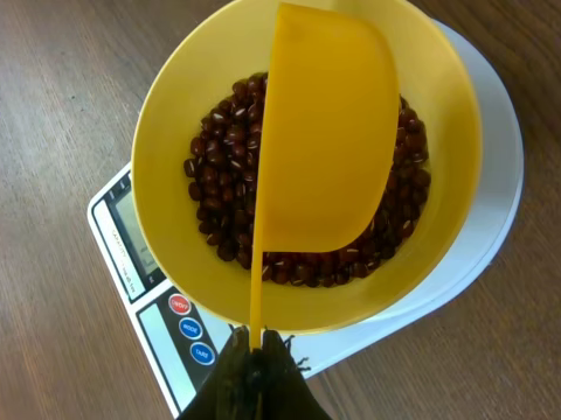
Could you work out the distance between the surface at (275, 225) and the surface at (274, 291)? Answer in centimetres. A rough figure will do.
6
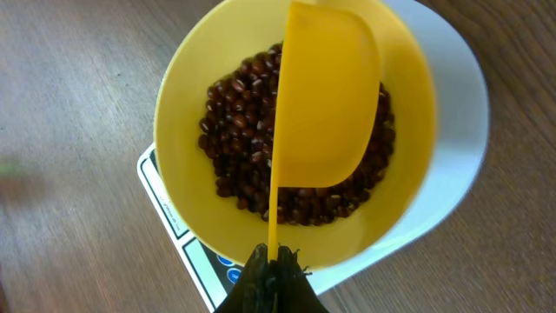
Could you work out the distance between the surface at (96, 82) and the surface at (170, 261)? Answer in centimetres. A rough figure will do.
18
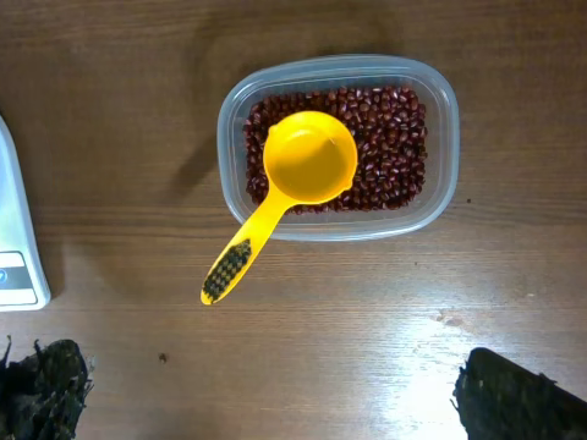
Could you work out the distance between the surface at (371, 125) and the surface at (214, 223)? Answer in centimetres. A rough figure will do.
16
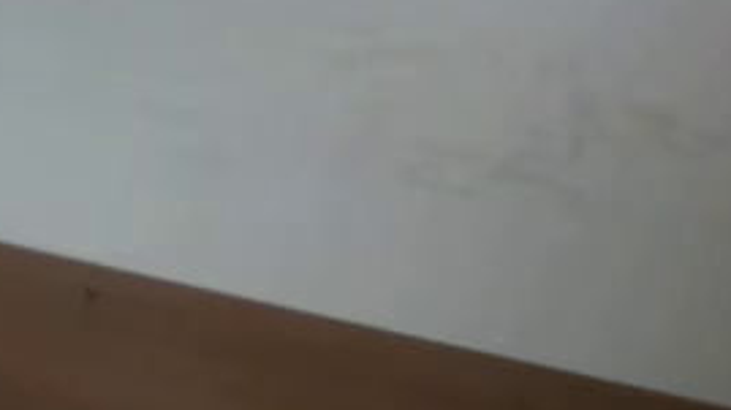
Could you work out the distance between the surface at (232, 319) and the surface at (343, 237)? Answer in centimetres. A rough figure will do.
9
